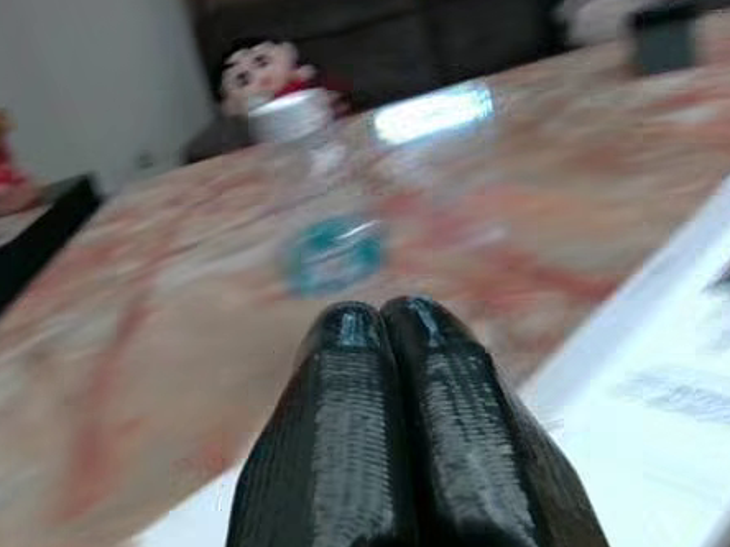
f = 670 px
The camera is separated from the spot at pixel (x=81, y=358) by 45.4 cm.
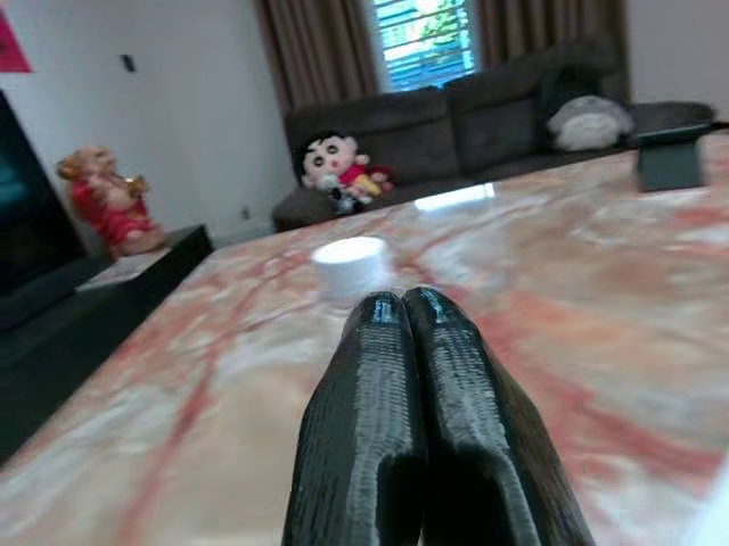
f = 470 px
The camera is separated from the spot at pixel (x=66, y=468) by 34.2 cm.
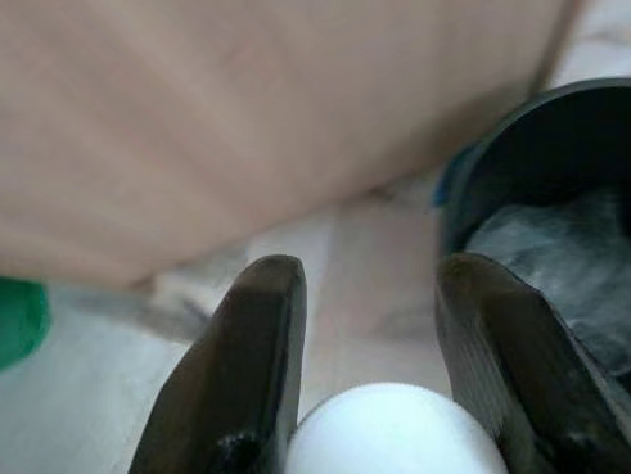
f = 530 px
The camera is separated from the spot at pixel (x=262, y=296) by 7.3 cm.
